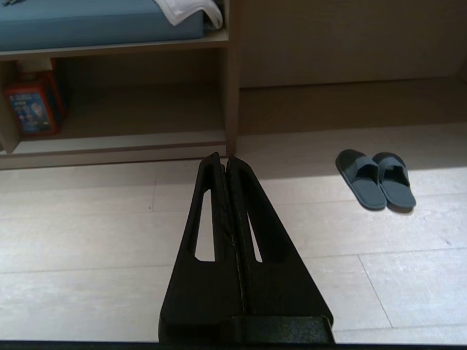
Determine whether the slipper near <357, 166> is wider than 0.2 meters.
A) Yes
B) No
B
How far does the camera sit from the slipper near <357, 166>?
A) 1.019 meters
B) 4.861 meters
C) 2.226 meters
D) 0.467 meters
A
